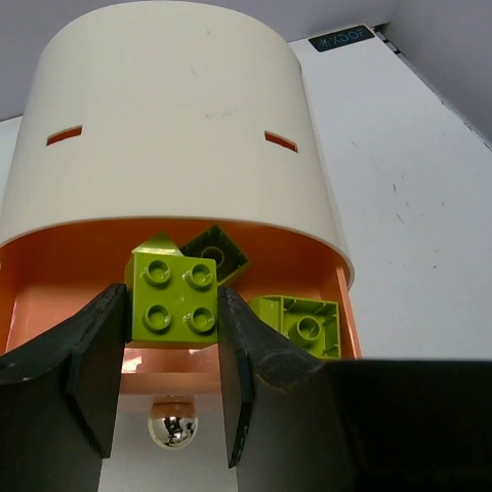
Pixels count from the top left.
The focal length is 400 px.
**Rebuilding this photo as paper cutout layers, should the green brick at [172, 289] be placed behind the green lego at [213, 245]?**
no

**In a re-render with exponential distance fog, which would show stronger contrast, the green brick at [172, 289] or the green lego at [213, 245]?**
the green brick

